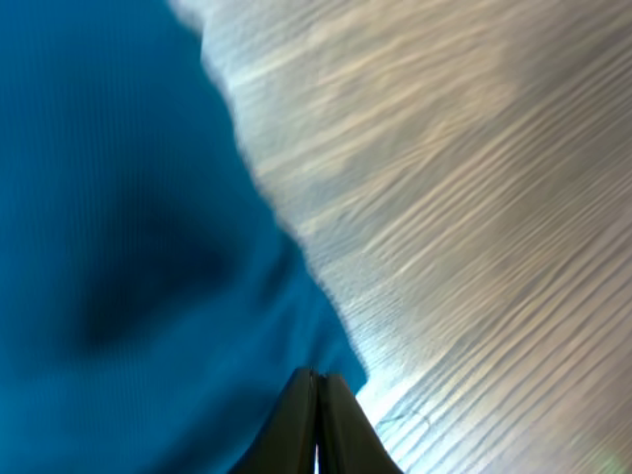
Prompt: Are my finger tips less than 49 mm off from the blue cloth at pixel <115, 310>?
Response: no

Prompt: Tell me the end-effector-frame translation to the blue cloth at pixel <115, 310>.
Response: left: 81 mm, down: 29 mm, forward: 70 mm

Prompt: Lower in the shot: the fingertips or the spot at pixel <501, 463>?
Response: the spot at pixel <501, 463>

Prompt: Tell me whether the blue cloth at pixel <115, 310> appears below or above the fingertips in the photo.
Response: above

